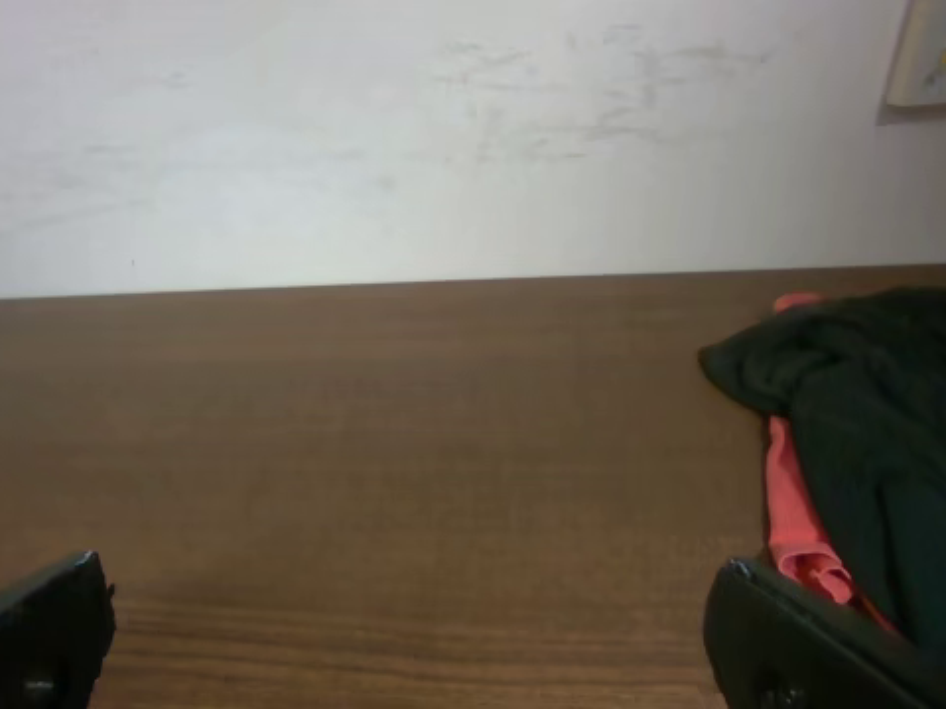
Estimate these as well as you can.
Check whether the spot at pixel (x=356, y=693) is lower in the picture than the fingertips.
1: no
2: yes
2
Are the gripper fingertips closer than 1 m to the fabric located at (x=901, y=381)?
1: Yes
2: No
1
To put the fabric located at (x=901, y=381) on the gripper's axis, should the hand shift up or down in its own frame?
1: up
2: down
2
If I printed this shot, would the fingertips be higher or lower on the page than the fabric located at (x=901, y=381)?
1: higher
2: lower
2
